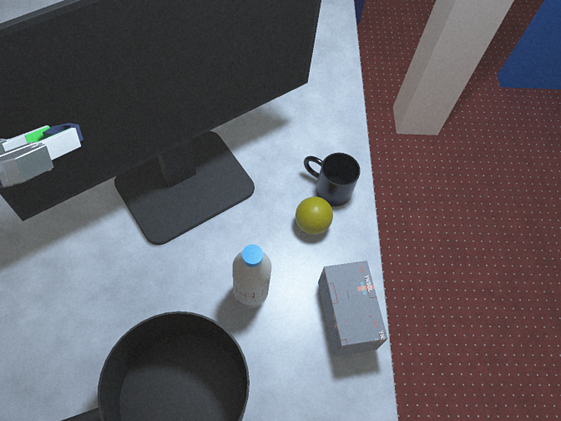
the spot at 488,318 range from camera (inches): 71.3
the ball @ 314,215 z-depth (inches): 34.6
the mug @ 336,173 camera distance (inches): 38.7
